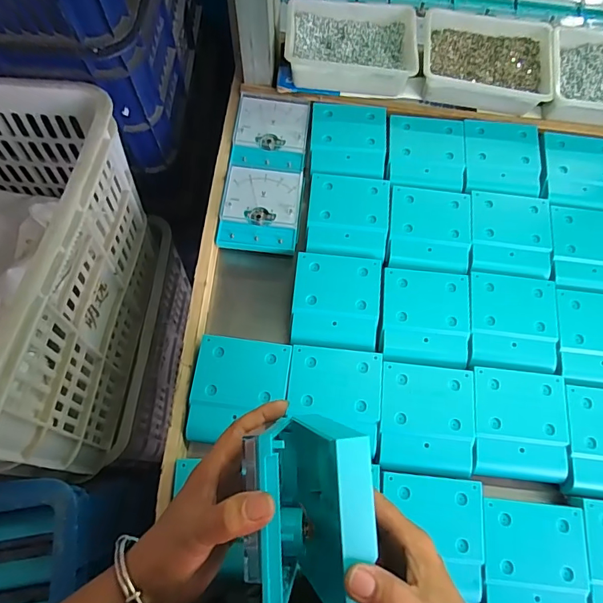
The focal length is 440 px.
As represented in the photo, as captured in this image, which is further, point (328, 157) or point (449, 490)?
point (328, 157)

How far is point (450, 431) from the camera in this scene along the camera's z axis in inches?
18.30

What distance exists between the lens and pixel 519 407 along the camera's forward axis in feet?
1.557

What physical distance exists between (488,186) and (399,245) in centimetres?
14.9

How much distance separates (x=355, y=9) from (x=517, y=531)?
0.668 meters

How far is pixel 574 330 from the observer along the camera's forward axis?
1.648 ft

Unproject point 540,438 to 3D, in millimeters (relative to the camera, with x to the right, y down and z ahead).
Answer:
(256, 147, 465)

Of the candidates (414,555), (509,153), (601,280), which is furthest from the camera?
(509,153)

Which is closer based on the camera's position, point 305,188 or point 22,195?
point 305,188

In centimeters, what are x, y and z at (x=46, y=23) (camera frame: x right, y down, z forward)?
(-25.8, -28.1, 44.4)

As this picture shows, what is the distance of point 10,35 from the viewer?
45.7 cm

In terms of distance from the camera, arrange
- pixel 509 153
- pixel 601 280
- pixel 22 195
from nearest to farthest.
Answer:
pixel 601 280, pixel 509 153, pixel 22 195

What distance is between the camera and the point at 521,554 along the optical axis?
42.7 centimetres

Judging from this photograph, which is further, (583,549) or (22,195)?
(22,195)

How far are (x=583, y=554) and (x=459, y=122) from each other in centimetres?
52.5

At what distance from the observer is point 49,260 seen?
418 millimetres

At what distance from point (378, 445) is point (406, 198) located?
304mm

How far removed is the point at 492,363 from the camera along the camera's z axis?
49.4 cm

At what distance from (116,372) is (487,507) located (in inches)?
20.34

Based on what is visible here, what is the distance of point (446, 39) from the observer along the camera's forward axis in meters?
0.594

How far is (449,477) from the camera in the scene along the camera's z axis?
17.83 inches

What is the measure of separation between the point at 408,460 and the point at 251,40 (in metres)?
0.531

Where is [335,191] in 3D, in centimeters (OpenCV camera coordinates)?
(4.3, -14.1, 55.7)
